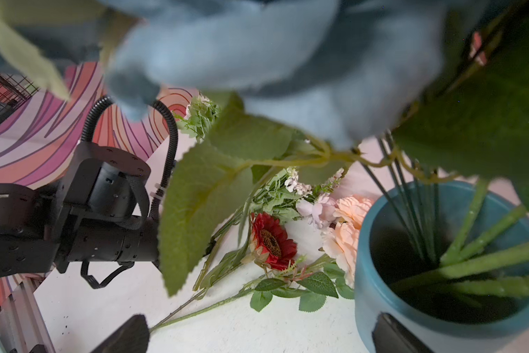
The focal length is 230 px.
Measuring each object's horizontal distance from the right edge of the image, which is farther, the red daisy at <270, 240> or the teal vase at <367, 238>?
The red daisy
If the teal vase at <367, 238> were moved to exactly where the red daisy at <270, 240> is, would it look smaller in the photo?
Yes
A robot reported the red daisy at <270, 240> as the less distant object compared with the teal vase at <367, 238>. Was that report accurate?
No
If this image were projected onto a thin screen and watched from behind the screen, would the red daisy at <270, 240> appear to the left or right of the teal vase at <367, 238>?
Right
